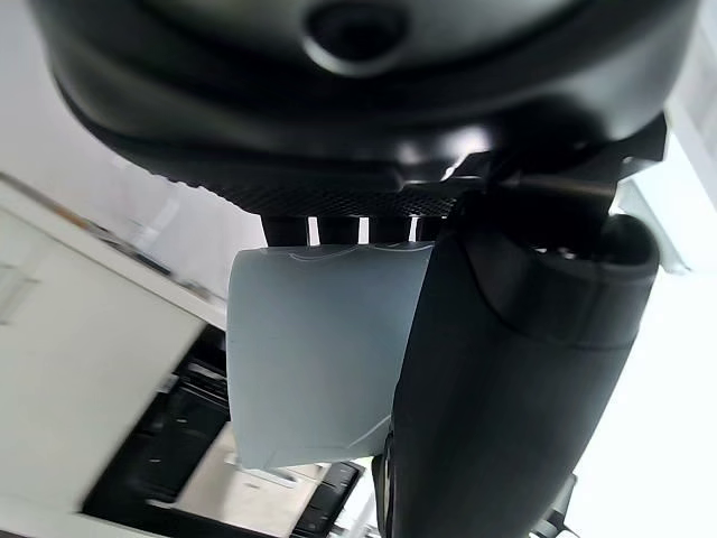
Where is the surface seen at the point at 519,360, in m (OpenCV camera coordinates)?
(0.024, 0.013, 0.056)

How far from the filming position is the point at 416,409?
0.08 m

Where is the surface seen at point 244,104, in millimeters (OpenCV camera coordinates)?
(-19, -26, 50)

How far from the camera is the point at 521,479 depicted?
0.206 feet

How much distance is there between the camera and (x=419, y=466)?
0.256 feet

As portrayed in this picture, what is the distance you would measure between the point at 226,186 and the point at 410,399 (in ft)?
0.21

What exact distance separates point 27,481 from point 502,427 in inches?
50.63

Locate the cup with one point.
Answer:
(315, 358)

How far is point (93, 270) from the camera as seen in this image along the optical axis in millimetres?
896

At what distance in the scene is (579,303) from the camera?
0.160ft

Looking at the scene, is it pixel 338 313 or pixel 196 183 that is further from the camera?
pixel 338 313

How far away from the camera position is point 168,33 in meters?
0.04

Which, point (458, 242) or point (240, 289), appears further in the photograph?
point (240, 289)

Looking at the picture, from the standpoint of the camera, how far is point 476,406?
6.3 cm

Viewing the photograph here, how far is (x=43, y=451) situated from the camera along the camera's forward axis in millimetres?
853

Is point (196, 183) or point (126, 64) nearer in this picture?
point (126, 64)

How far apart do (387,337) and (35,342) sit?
1145 mm

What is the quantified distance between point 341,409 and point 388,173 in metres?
0.07
